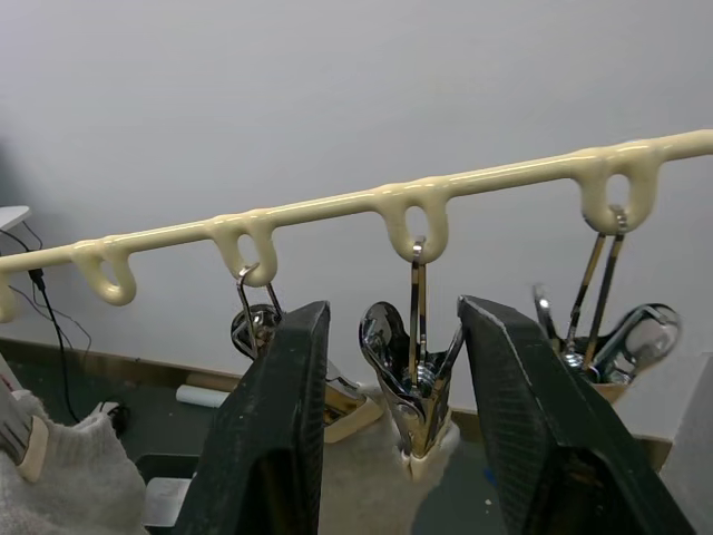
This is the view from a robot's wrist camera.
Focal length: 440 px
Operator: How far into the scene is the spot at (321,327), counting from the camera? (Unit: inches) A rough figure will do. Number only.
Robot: 3
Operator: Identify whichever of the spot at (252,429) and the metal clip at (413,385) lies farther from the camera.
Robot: metal clip at (413,385)
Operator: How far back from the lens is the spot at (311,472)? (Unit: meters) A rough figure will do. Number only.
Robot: 0.07
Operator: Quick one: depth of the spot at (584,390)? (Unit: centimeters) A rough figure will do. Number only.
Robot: 7
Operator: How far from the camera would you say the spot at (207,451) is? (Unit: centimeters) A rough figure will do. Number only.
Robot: 6
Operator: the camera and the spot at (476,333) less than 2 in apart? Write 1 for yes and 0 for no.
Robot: 0
